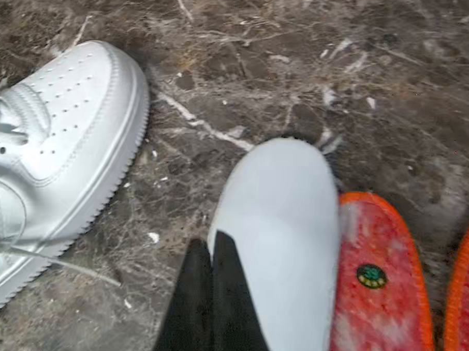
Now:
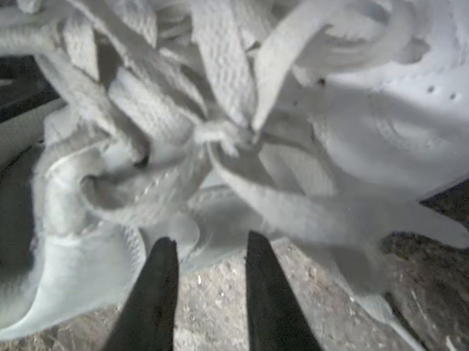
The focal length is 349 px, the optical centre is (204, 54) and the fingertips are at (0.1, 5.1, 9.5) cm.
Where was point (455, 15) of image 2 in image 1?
[39, 118]
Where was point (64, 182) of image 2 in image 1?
out of view
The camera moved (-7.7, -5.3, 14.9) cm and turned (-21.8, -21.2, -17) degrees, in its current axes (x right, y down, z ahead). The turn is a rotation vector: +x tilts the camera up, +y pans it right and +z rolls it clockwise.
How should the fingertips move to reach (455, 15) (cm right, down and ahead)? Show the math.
Same point in image 1: (39, 118)
Lens distortion: small
With the camera's turn undone = (39, 118) rotated by (21.8, 21.2, 17) degrees = (185, -45)
Parallax in x = 185 − 455 = -270 px
Pixels from centre = 185 − 204 = -19 px
Depth = (focal length × move right − pixels from centre × move ahead) ÷ parallax = (349 × (-7.7) − (-19) × 14.9) ÷ (-270) = (-2687.3 − (-283.1)) ÷ (-270) = -2404.2 ÷ (-270) = 8.9 cm
Right of the camera = (x − centre x) × depth ÷ focal length = (455 − 204) × 8.9 ÷ 349 = 6.4 cm
Down from the camera = (y − centre y) × depth ÷ focal length = (15 − 54) × 8.9 ÷ 349 = -1.0 cm
Offset = (right, down, depth) − fingertips = (6.4, -1.0, 8.9) − (0.1, 5.1, 9.5) = (6.3, -6.1, -0.6) cm
Between the fingers? no
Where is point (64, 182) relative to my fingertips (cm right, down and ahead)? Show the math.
Same point in image 1: out of view, so can't triangulate
Estimated depth ≈ 7.9 cm
Right of the camera ≈ -3.2 cm
Down from the camera ≈ 2.7 cm
Offset = (right, down, depth) − fingertips = (-3.2, 2.7, 7.9) − (0.1, 5.1, 9.5) = (-3.3, -2.4, -1.6) cm
Between the fingers? no
